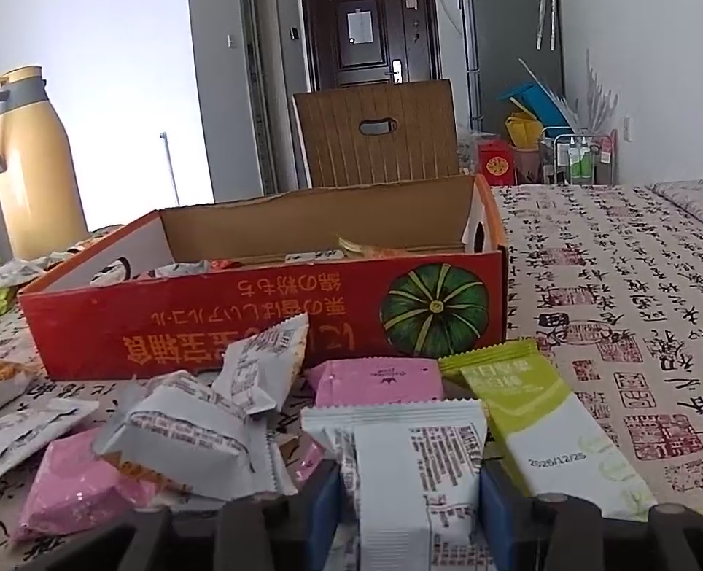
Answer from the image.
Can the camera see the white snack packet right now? Yes
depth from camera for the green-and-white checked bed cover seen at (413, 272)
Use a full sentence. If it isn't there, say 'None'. None
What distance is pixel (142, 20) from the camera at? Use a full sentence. In camera coordinates, pixel (142, 20) has a depth of 2.66 m.
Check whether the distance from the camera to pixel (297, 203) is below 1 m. Yes
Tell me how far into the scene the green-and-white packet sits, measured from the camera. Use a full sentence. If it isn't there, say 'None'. The range from the camera to the green-and-white packet is 0.20 m.
